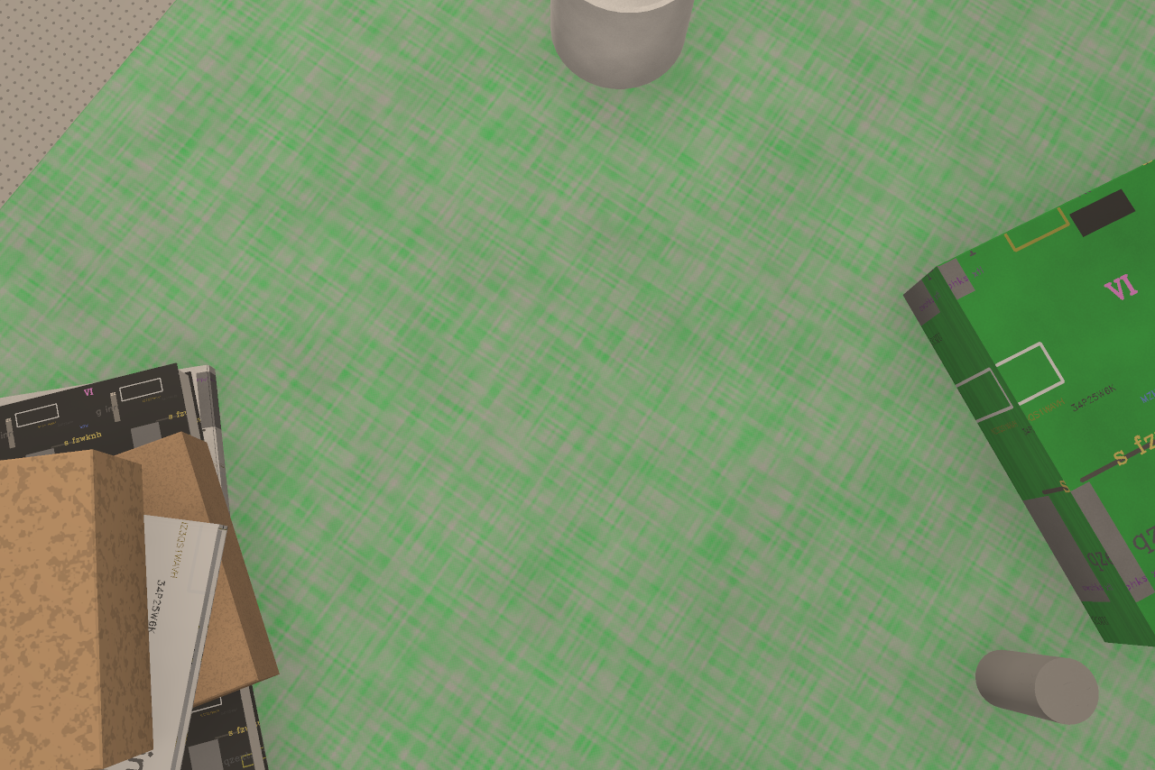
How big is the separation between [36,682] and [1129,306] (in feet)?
1.752

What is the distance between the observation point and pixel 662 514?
21.45 inches

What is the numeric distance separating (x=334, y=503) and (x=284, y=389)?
6.9cm

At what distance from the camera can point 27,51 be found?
1.585 metres

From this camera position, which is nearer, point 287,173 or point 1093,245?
point 1093,245

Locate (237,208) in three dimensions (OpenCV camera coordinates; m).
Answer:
(-0.194, -0.101, 0.575)

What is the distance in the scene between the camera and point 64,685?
0.392 meters

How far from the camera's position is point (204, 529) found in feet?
1.495

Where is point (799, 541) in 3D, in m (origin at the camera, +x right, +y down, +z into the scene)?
(0.120, 0.085, 0.544)

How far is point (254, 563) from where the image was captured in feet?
1.755

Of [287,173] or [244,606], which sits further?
[287,173]

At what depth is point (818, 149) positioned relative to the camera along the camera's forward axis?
1.936ft

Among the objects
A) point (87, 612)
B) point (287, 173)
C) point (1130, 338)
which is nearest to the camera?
point (87, 612)

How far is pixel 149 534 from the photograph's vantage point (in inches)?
17.91

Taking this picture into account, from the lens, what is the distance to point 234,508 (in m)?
0.541

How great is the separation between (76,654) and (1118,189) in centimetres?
54.2

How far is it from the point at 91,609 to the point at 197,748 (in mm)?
123

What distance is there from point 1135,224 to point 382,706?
1.531 ft

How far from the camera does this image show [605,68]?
0.574 meters

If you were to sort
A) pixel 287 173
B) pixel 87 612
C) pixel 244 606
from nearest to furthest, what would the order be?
pixel 87 612 → pixel 244 606 → pixel 287 173

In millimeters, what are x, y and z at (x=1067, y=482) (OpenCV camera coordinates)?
(243, 49, 499)

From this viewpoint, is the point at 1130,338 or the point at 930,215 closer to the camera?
the point at 1130,338

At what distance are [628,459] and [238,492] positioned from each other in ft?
0.693
